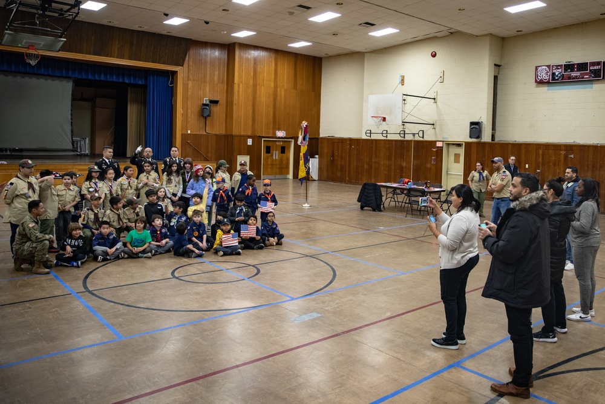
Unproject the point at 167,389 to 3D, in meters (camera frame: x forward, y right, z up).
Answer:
(4.12, -1.12, -1.55)

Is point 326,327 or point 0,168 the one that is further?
point 0,168

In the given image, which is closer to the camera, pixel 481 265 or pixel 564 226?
pixel 564 226

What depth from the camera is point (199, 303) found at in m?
6.33

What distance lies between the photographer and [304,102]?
84.5 ft

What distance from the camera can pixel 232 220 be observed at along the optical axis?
955cm

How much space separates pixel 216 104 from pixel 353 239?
14.4 meters

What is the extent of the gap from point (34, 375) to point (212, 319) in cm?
195

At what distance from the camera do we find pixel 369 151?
23594 millimetres

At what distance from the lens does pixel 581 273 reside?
577 centimetres

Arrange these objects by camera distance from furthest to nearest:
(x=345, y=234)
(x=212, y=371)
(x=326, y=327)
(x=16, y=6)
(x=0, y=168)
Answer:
1. (x=0, y=168)
2. (x=16, y=6)
3. (x=345, y=234)
4. (x=326, y=327)
5. (x=212, y=371)

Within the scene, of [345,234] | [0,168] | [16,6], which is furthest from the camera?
[0,168]

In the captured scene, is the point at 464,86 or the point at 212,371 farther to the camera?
the point at 464,86

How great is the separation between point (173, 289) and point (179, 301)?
579 millimetres

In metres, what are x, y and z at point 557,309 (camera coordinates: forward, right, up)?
(5.56, 2.86, -1.21)

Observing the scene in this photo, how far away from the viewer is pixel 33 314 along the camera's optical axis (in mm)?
5824

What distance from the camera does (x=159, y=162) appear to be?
20875mm

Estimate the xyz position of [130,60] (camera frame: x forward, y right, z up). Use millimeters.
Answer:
(20609, -7148, 5879)

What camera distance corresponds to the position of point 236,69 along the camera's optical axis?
22969 millimetres

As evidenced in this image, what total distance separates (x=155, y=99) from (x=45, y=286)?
16348mm

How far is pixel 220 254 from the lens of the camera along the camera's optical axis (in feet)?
29.1

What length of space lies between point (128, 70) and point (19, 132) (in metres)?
5.15

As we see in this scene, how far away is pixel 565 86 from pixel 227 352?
16809mm
